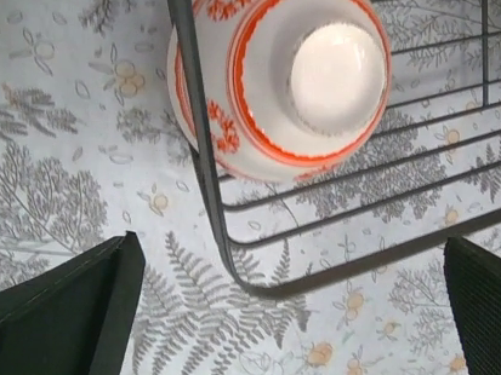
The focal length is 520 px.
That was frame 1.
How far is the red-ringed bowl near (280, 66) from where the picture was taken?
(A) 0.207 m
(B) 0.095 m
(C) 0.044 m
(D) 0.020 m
A
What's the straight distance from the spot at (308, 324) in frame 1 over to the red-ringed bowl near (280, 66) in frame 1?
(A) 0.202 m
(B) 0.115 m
A
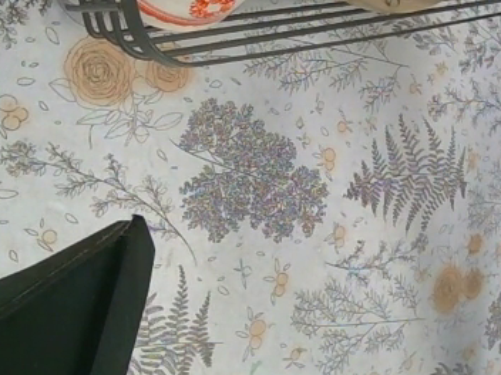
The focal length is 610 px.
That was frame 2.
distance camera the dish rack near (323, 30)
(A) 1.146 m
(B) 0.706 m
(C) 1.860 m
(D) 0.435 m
D
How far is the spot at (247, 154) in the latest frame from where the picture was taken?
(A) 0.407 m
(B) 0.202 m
A
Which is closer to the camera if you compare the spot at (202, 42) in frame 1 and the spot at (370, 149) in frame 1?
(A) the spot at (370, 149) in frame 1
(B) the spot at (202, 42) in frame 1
B
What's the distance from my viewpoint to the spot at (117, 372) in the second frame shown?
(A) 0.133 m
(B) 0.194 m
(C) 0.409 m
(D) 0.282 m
A
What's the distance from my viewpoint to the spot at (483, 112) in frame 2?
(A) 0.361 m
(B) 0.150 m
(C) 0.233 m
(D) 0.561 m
D
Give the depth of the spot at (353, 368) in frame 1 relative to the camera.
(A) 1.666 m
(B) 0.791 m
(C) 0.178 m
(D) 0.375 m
D
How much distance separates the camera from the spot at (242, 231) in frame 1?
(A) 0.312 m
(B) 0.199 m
A
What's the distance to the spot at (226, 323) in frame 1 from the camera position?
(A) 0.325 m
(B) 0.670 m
A
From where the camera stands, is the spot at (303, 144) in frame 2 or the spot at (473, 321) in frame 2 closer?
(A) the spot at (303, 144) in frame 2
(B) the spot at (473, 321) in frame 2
A
